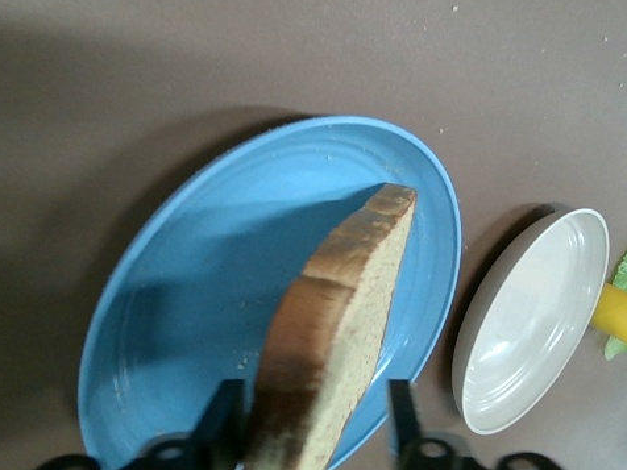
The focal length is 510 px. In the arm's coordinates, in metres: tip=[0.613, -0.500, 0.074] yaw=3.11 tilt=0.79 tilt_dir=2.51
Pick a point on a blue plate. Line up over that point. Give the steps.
Blue plate: pixel (198, 248)
Going straight down, the gripper lands at: (211, 300)
Error right in the picture ~ -0.002 m
Error up in the picture ~ 0.026 m
Picture right, in the arm's axes = (cos(yaw), sin(yaw)) = (cos(3.11), sin(3.11)) = (-1.000, 0.032)
Picture up, in the arm's axes = (-sin(yaw), cos(yaw)) = (-0.032, -1.000)
Move = error right * picture right + error up * picture up = -0.002 * (-1.000, 0.032) + 0.026 * (-0.032, -1.000) = (0.001, -0.026) m
Target = tip + move = (0.613, -0.500) + (0.001, -0.026) = (0.614, -0.526) m
Distance to move = sqrt(0.001**2 + (-0.026)**2) = 0.026 m
Already lined up (within 0.02 m)? 0.026 >= 0.02, so no
